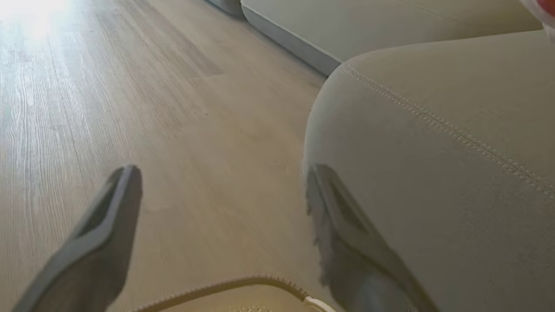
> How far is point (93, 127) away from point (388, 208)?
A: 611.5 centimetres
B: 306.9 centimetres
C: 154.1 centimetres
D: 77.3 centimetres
D
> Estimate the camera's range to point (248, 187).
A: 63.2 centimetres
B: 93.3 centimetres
B
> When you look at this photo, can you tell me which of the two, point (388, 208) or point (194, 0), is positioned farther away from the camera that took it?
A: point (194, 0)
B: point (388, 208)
A
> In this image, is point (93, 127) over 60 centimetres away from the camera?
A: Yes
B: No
A
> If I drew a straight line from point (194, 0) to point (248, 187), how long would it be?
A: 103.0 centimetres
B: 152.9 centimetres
B
